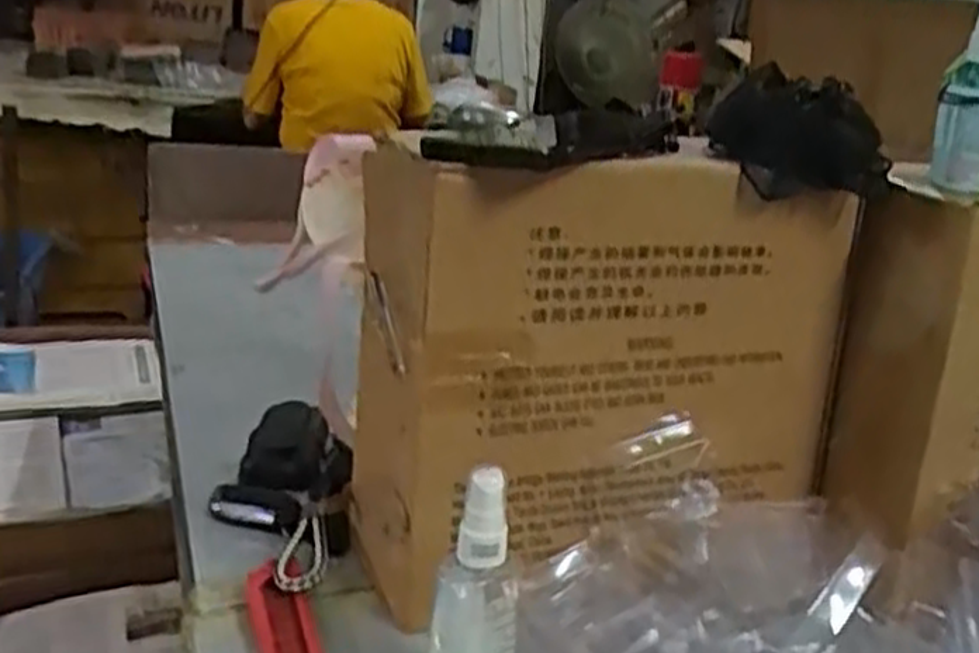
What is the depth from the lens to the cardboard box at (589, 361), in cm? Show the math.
Edges: (359, 387), (830, 387)
True span across the line of sight ~ 30.0 cm
Span in pixels = 830 - 359 = 471 px
Focal length ~ 1020 px
Depth = focal length * true span / span in pixels = 1020 * 30.0 / 471 = 65.0 cm
